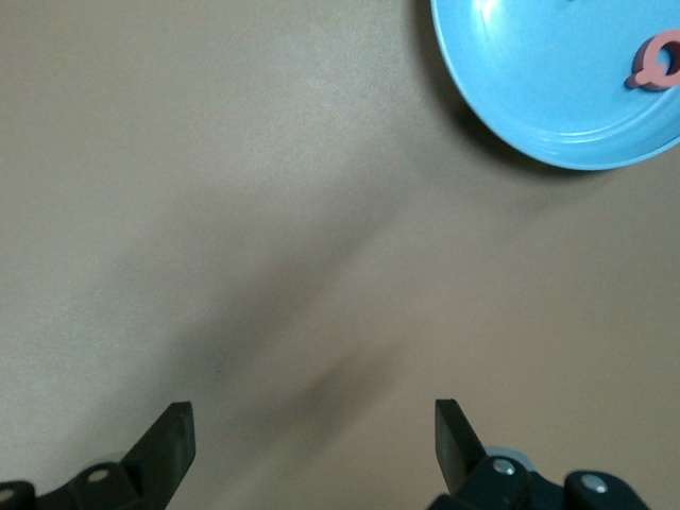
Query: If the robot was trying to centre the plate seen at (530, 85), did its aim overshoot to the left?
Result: Yes
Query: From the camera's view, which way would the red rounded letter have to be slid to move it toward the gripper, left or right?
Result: Left
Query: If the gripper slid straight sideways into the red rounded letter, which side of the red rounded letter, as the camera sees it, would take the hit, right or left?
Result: Left
